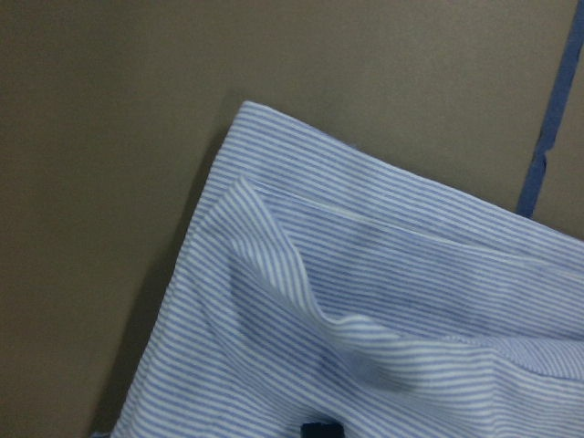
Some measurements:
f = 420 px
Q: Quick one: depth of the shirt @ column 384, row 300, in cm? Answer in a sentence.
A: From the viewpoint of this photo, the shirt @ column 384, row 300 is 17.8 cm away.
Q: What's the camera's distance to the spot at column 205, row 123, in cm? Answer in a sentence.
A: From the viewpoint of this photo, the spot at column 205, row 123 is 18.1 cm away.
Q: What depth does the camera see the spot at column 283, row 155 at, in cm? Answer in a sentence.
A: The spot at column 283, row 155 sits 17.0 cm from the camera.
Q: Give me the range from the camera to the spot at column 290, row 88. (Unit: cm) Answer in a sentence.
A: In this image, the depth of the spot at column 290, row 88 is roughly 18.7 cm.
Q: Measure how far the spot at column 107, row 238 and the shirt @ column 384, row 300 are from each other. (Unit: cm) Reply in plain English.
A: Straight-line distance, the spot at column 107, row 238 to the shirt @ column 384, row 300: 11.7 cm.
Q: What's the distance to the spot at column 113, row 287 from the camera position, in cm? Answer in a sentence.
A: From the look of it, the spot at column 113, row 287 is 17.4 cm from the camera.
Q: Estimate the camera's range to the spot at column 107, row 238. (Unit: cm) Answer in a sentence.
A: From where the picture was taken, the spot at column 107, row 238 is about 17.3 cm away.
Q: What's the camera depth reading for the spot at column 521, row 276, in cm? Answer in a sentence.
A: The spot at column 521, row 276 appears at a camera distance of 18.9 cm.
